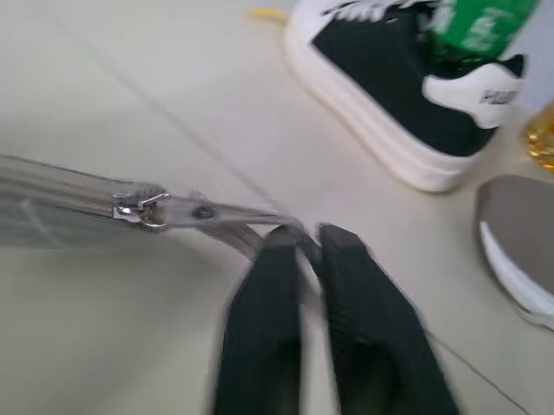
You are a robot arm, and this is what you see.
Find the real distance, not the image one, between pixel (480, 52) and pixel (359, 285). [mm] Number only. 264
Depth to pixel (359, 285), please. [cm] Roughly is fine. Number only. 7
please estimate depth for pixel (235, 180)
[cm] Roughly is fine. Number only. 26
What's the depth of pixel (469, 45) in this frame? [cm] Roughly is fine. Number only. 25
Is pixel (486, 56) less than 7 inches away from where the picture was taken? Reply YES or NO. NO
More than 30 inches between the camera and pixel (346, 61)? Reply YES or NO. NO
